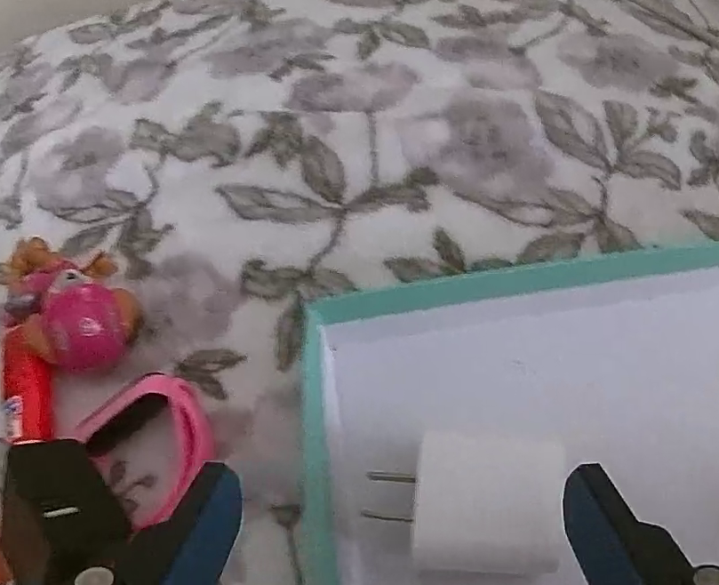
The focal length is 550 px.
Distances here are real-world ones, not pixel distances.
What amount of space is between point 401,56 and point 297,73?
0.190ft

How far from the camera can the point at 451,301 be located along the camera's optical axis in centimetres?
17.8

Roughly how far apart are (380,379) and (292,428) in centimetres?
3.5

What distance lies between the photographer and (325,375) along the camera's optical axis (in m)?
0.176

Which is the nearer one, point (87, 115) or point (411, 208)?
point (411, 208)

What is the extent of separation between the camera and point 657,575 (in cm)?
6.6

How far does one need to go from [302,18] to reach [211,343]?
8.93 inches

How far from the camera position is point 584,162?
0.759 feet

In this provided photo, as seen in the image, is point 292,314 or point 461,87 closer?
point 292,314

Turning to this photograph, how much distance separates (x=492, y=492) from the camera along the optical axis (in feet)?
0.449

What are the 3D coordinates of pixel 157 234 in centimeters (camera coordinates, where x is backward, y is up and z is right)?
(-23.4, 2.7, -9.1)

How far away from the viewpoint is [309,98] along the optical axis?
27.1 cm

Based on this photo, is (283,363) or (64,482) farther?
(283,363)

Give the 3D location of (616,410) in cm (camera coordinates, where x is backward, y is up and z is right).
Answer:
(-16.9, -4.0, 8.8)

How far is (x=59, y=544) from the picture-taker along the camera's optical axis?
0.399 ft

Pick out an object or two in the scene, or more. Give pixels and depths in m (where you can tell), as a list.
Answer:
- pink band [162, 432]
- teal-rimmed white box [313, 432]: 0.153 m
- white plug charger [483, 500]: 0.136 m
- red dispenser [27, 394]: 0.181 m

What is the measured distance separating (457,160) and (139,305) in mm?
150

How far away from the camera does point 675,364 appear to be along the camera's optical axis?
0.175 m
